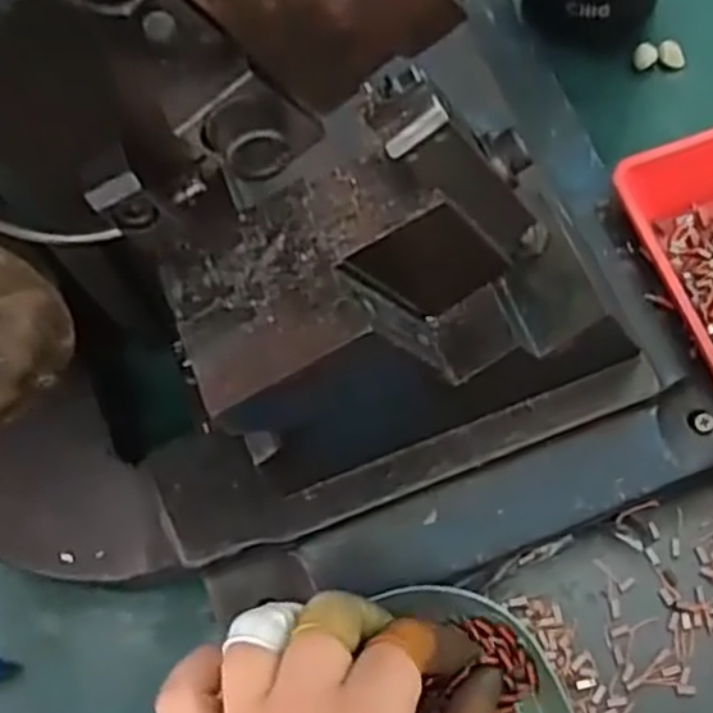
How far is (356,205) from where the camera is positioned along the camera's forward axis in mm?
274

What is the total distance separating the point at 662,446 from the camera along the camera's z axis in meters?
0.33

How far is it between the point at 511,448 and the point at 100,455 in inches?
6.39

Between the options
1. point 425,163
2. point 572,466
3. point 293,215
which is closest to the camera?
point 425,163

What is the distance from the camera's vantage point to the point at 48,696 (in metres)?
0.35

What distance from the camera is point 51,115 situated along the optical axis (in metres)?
0.23

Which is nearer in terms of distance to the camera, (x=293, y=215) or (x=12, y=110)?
(x=12, y=110)

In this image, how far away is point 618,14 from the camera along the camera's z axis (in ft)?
1.44

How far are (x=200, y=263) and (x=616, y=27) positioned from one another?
27.4 cm

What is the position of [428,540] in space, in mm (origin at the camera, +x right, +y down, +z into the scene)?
(29, 73, 331)

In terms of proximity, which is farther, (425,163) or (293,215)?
(293,215)

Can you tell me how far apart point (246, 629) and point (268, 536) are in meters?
0.05

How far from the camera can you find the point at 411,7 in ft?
0.65

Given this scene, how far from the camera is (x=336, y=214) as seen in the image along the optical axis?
276 millimetres

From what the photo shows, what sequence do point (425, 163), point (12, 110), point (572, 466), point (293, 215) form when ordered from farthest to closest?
point (572, 466)
point (293, 215)
point (425, 163)
point (12, 110)

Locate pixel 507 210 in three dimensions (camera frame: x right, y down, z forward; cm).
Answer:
(5.1, -4.6, 28.3)

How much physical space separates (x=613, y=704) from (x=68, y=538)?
224mm

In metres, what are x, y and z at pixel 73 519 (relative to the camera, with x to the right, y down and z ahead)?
(-0.107, 0.067, 0.361)

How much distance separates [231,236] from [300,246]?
2.4cm

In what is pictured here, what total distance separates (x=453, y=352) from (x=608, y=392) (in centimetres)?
7.1

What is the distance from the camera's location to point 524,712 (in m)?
0.30

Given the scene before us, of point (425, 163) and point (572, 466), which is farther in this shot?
point (572, 466)

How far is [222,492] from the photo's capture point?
0.34m
